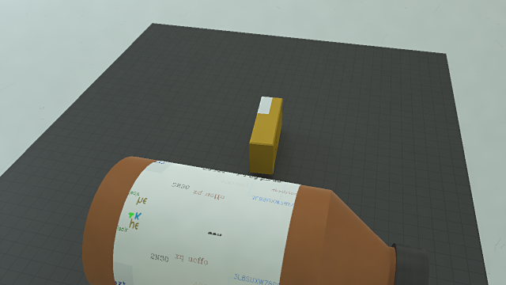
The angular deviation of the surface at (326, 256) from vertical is 45 degrees.
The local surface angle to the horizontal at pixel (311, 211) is 1 degree.
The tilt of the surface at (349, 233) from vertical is 54 degrees.
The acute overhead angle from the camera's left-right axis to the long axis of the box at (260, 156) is 81 degrees.
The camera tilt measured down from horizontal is 40 degrees.
